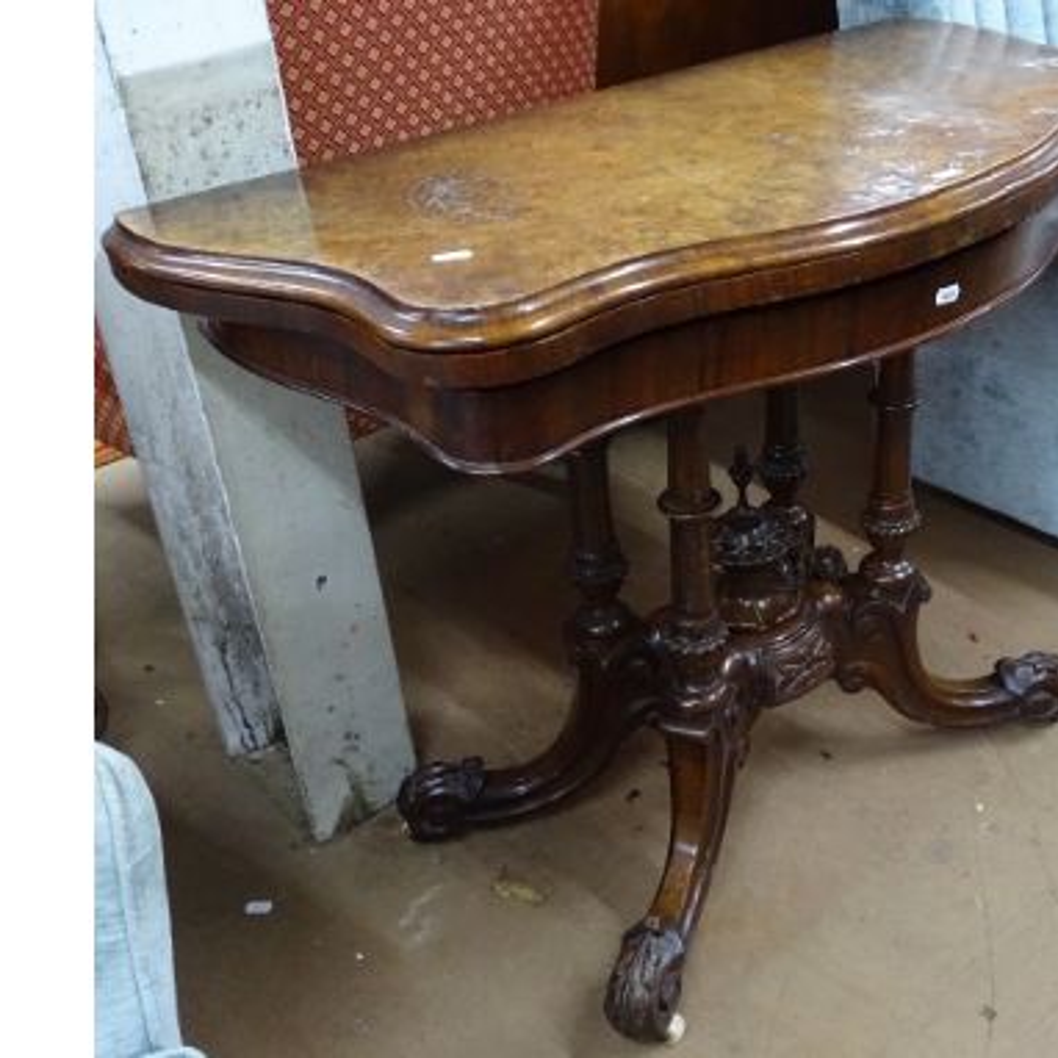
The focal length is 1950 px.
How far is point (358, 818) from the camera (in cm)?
198.9
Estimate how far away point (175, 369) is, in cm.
174.5
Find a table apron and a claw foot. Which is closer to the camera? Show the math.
Table apron: at (696, 347), depth ~ 137.3 cm
Claw foot: at (646, 984), depth ~ 167.7 cm
Comparison: 137.3 < 167.7
Closer: table apron
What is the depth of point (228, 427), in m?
1.746
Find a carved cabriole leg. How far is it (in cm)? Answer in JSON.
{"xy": [688, 749], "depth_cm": 175.7}
